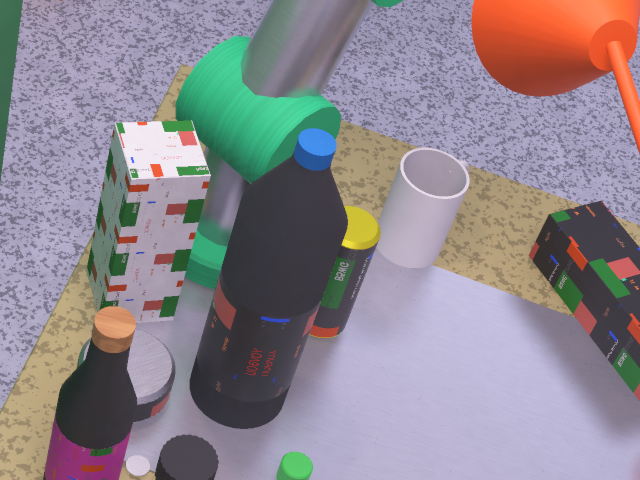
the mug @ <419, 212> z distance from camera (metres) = 1.47
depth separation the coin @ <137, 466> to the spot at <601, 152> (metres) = 1.77
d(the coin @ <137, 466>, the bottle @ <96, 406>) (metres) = 0.17
